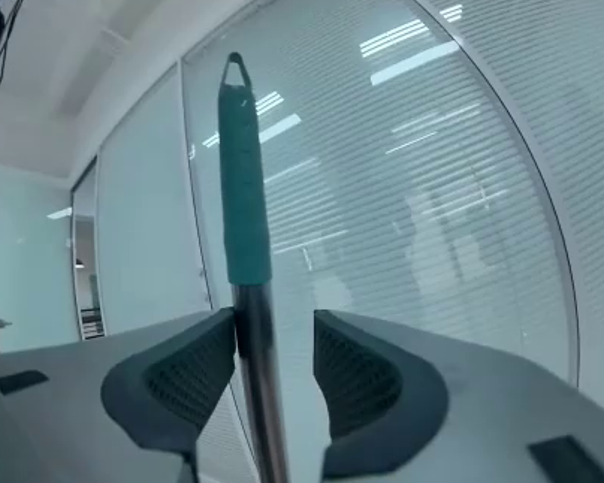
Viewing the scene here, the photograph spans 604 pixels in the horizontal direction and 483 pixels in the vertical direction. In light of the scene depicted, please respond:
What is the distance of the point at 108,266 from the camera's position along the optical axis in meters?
1.070

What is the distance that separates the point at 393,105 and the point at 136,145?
1.261m

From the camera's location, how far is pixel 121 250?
1001mm

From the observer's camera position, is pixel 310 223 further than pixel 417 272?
Yes

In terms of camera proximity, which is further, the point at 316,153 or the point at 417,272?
the point at 316,153

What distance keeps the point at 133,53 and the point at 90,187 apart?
120.4 cm

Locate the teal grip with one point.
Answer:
[242, 210]

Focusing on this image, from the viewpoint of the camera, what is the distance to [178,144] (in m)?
0.819

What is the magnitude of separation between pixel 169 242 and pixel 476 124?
1.088 m

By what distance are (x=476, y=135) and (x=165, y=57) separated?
5.091 feet

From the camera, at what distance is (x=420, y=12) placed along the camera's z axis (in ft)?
1.487

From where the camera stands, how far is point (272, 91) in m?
0.657

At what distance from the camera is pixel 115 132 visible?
3.623 ft

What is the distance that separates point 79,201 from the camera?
1.488 m

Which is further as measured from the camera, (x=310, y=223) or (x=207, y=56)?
(x=207, y=56)

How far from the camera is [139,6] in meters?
0.932

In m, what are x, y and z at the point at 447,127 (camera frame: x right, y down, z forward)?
(0.377, -0.266, 0.481)

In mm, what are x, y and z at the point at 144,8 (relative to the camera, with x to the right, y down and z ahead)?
(-1274, -1895, 963)
